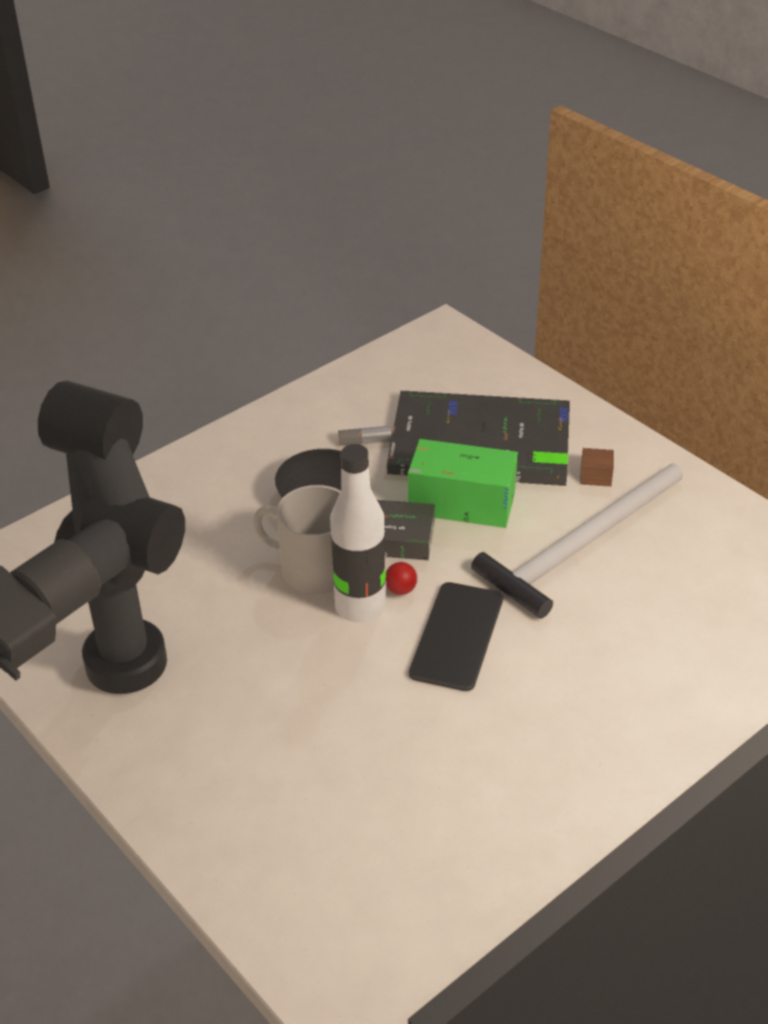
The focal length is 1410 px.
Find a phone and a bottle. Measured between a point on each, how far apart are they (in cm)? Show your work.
Phone: at (456, 636), depth ≈ 160.8 cm
Bottle: at (358, 541), depth ≈ 155.2 cm
Difference across the image ≈ 15.6 cm
Depth difference = 160.8 - 155.2 = 5.6 cm
Total distance = √(difference across the image² + depth difference²) = √(15.6² + 5.6²) = 16.6 cm
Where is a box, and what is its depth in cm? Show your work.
Position in the image: (464, 482)
Edge pixels: (408, 475), (514, 490)
Span in the image = √((514 - 408)² + (490 - 475)²) = 107 px
Real span ≈ 13.2 cm
Depth = focal length × real span / span in the image = 1410 × 13.2 / 107 = 173.9 cm
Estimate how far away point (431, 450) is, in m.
1.76
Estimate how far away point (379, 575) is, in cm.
160.3
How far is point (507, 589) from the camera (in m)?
1.65
